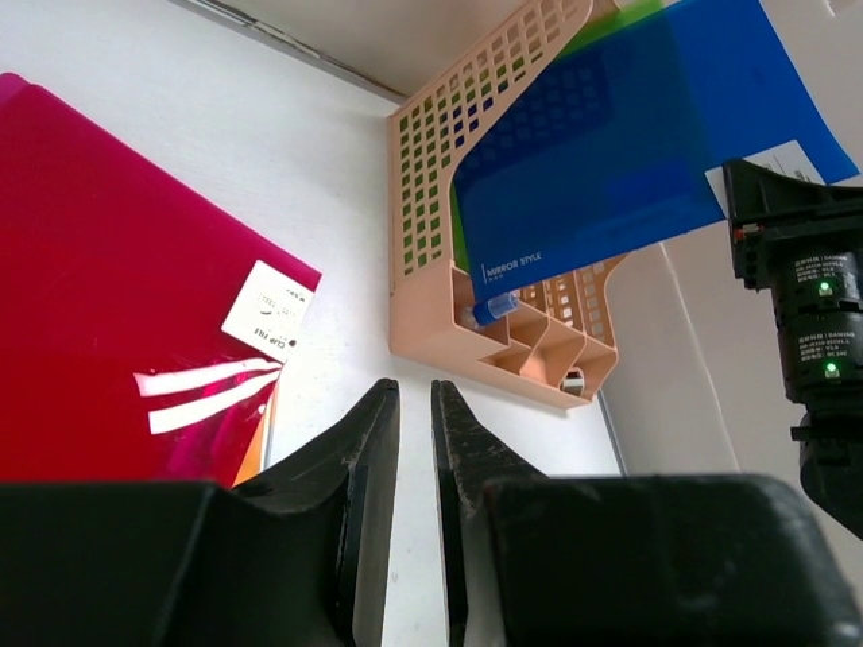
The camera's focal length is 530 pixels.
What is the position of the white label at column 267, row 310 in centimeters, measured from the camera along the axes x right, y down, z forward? (-12.8, -1.6, 40.3)
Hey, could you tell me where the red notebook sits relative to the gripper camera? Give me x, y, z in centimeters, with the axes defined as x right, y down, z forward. (-19.0, 3.2, 32.3)
